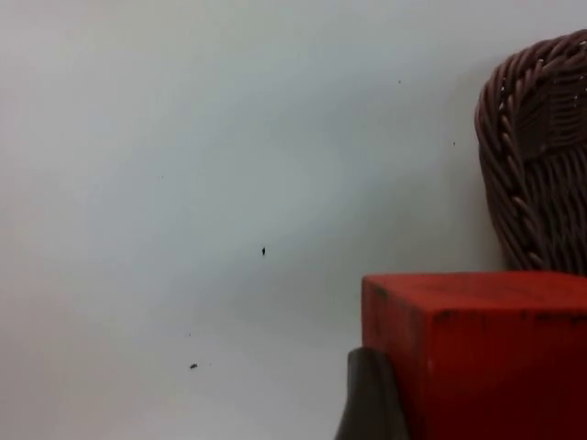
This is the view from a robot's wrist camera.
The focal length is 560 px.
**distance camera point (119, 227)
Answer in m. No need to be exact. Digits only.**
0.27

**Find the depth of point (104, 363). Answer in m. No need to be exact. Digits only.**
0.26

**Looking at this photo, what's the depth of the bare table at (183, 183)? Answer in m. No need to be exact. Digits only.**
0.27

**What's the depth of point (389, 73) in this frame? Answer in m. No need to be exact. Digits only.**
0.29

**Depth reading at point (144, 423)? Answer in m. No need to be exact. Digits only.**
0.26

